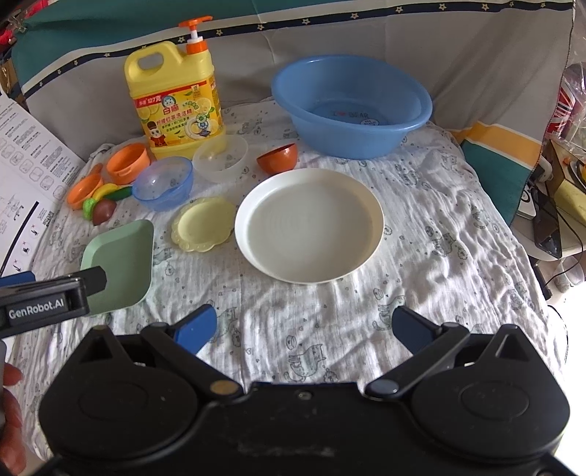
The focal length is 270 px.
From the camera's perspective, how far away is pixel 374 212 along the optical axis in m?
0.350

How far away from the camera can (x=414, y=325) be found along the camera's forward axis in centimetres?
10.3

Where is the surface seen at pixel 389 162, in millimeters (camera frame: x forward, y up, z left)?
(423, 131, -143)

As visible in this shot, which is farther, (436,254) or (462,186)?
(462,186)

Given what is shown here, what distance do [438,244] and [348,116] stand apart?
31.8 centimetres

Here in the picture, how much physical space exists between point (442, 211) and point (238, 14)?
1.666 feet

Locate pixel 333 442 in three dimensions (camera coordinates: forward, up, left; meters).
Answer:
(0.040, -0.038, -0.006)

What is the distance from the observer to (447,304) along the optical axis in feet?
0.902

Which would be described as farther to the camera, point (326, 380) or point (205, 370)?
point (326, 380)

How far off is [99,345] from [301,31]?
1.892 ft

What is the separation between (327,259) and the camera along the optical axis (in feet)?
1.061

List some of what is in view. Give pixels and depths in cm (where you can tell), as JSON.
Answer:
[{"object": "blue clear bowl", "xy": [163, 182]}, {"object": "small yellow scalloped plate", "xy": [203, 224], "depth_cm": 36.3}, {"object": "green square plate", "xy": [122, 264], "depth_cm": 32.3}, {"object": "large white round plate", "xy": [310, 224], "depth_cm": 35.6}, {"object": "small red-brown bowl", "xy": [277, 157], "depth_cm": 38.1}, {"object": "big blue basin", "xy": [351, 106], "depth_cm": 51.9}]

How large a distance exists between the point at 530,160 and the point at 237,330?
545 millimetres

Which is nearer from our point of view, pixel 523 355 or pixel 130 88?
pixel 523 355

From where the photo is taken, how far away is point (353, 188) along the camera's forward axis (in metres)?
0.379

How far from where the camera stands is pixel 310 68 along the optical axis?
1.511ft

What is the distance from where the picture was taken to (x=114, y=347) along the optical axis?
0.062 meters

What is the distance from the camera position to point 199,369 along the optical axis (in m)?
0.061
